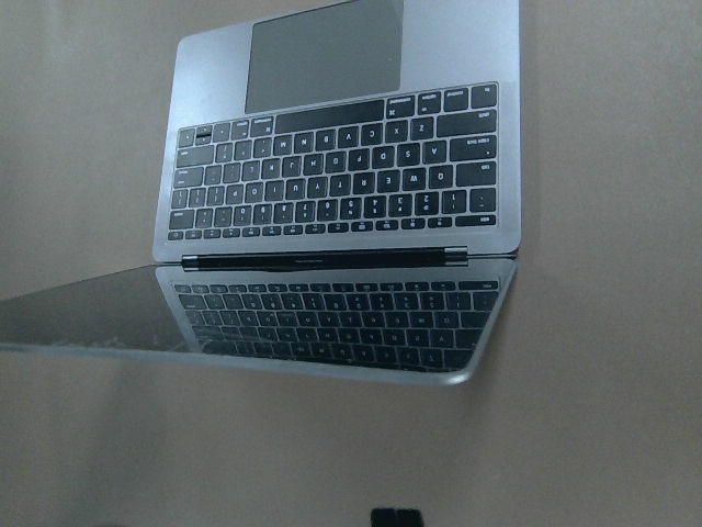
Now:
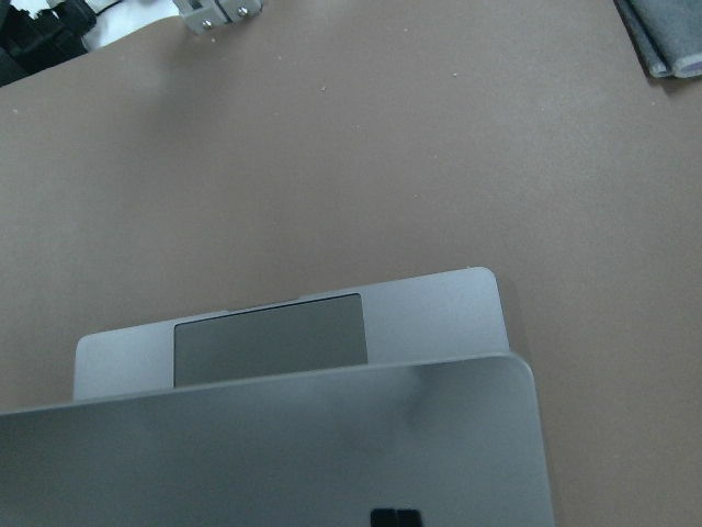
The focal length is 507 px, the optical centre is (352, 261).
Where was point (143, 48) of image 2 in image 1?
out of view
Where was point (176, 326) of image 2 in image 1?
[254, 25]
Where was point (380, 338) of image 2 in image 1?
[413, 24]
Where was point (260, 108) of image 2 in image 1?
out of view
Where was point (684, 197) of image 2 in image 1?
out of view
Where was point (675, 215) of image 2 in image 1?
out of view
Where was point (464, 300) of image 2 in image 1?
out of view
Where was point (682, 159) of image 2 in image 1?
out of view
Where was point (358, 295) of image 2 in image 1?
out of view
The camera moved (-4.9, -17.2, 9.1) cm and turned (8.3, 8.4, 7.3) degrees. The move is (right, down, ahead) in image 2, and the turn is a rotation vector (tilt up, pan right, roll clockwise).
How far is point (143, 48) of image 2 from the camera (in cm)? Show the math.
Match in image 1: out of view, so can't triangulate
Depth by eye ~ 45.4 cm
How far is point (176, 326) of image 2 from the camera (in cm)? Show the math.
Match in image 1: (254, 25)
Lens distortion: small
Corrected for the turn = (254, 25) rotated by (-8.3, -8.4, -7.3) degrees = (157, 120)
Parallax in y = 120 - 326 = -206 px
Pixels from centre = 120 - 261 = -141 px
Depth = (focal length * move down - pixels from centre * move ahead) / parallax = (507 * (-17.2) - (-141) * 9.1) / (-206) = (-8720.4 - (-1283.1)) / (-206) = -7437.3 / (-206) = 36.1 cm
